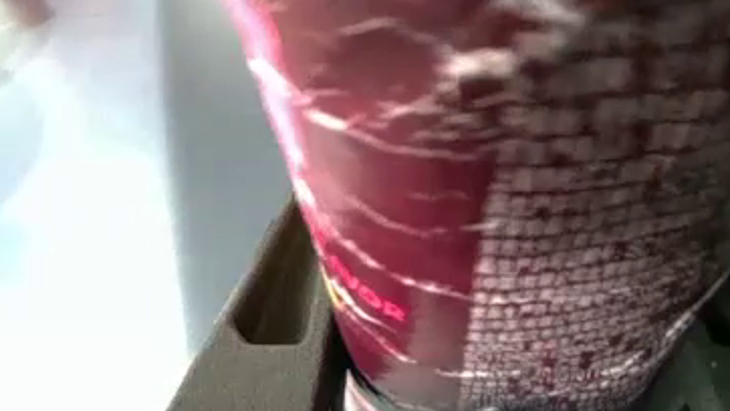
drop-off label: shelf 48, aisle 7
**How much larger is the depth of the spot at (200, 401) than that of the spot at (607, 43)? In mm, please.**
40

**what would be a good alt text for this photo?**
a blurry close-up of a shiny, creased item in front of a bright background.

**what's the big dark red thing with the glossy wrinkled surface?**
it looks like some kind of item with a shiny plastic wrapping, though it's too close and blurry to say exactly what.

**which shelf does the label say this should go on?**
it should go on shelf 48.

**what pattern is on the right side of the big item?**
a grid of small pale blocks with dark lines

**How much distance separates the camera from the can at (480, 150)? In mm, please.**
48

